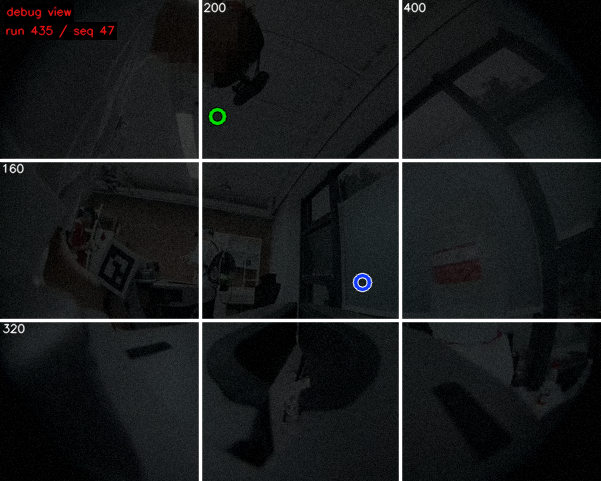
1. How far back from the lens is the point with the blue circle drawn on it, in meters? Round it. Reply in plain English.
Maybe 1.3 m.
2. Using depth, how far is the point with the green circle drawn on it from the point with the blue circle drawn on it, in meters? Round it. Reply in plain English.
Somewhere around 2.5 m.
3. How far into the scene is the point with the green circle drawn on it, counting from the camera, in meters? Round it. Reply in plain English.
Depth: 1.3 m.
